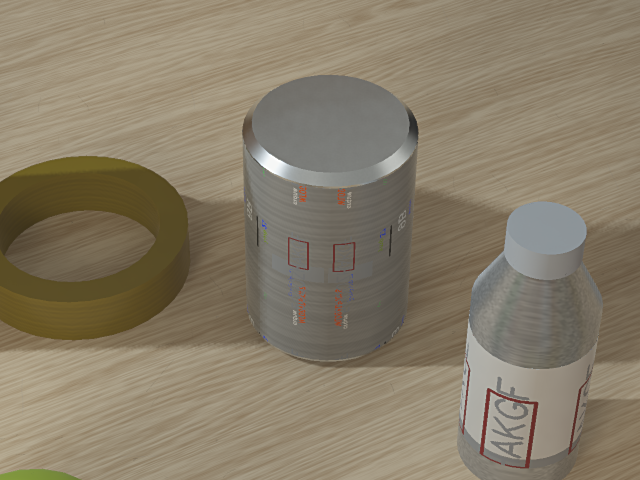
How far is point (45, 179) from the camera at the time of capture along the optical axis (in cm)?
80.8

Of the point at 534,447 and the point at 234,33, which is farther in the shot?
the point at 234,33

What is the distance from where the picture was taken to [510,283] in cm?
64.2

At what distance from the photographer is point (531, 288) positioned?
0.637 meters

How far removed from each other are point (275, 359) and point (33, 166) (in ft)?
0.525

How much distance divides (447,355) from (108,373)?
152 mm

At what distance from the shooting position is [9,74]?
91.0cm

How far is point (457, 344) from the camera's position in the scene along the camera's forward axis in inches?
30.04

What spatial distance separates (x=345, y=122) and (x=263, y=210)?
50 millimetres

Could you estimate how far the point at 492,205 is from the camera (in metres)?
0.834

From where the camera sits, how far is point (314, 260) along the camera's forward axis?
0.708 meters

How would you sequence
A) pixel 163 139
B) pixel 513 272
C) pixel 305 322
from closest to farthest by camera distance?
pixel 513 272 → pixel 305 322 → pixel 163 139

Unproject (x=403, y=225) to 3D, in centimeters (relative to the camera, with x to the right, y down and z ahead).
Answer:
(3.6, -0.6, 71.8)

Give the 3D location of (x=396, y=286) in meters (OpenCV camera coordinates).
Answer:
(0.034, 0.020, 0.739)

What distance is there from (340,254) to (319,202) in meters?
0.030

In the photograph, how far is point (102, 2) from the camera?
96.1cm

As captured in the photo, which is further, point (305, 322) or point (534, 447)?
point (305, 322)
